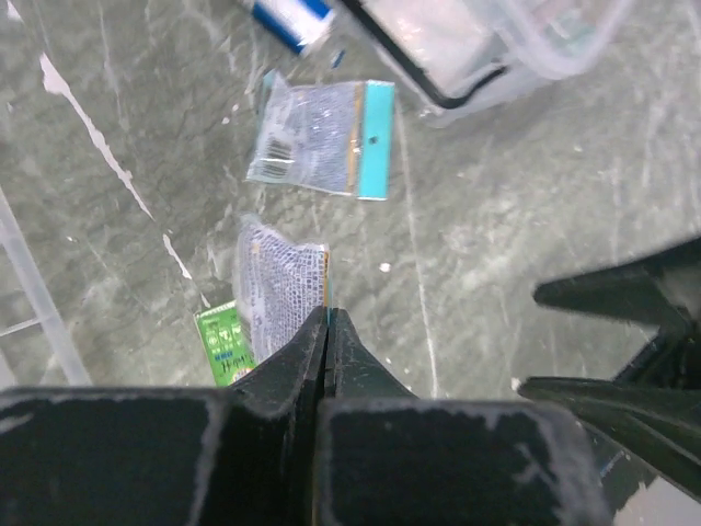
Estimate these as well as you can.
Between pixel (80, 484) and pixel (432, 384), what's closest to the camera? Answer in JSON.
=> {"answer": "pixel (80, 484)"}
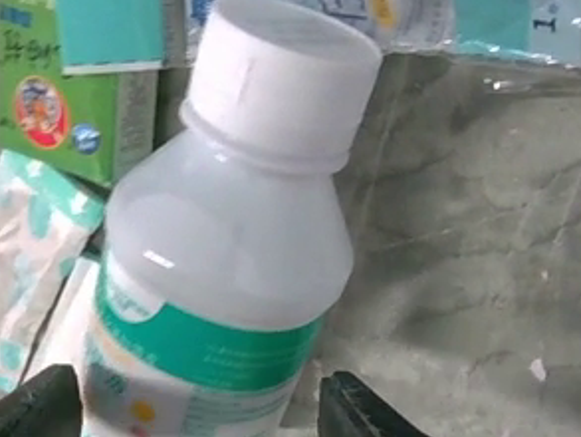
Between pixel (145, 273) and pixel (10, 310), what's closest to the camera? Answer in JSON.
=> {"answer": "pixel (145, 273)"}
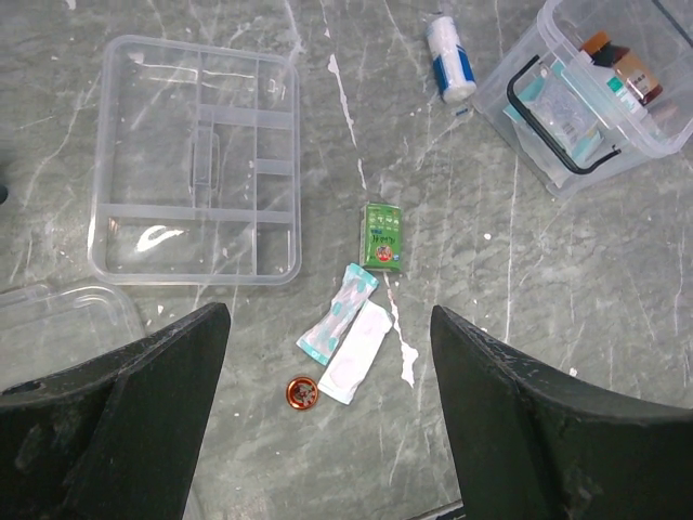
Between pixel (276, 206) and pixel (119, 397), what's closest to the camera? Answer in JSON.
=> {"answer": "pixel (119, 397)"}
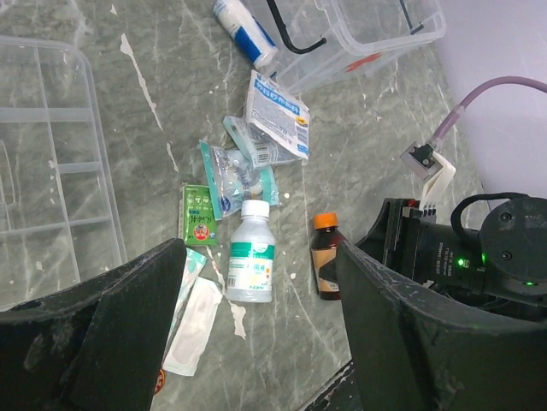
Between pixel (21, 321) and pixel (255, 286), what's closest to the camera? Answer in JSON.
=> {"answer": "pixel (21, 321)"}
